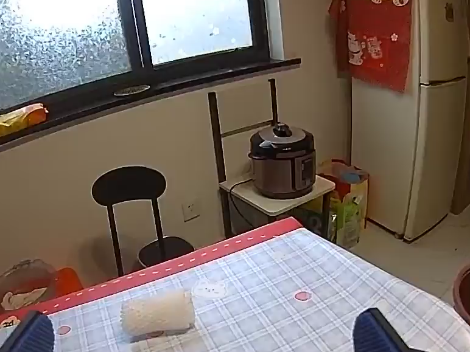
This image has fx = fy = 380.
Input: Where in the image can you see a white foam sleeve?
Output: (157, 314)
Input: Locate any table with one point.
Output: (326, 269)
